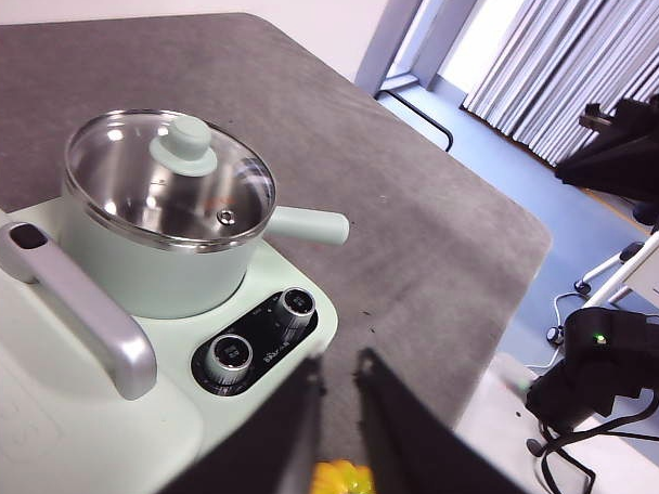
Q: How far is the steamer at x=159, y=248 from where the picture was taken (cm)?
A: 34.0 centimetres.
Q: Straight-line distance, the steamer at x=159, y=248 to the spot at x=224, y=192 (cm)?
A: 7.6 centimetres.
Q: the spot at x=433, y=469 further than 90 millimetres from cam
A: No.
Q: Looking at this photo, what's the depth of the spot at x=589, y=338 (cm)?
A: 50.6 centimetres.
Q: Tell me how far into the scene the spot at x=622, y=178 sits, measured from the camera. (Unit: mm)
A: 345 millimetres.
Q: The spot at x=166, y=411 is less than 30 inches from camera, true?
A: Yes.
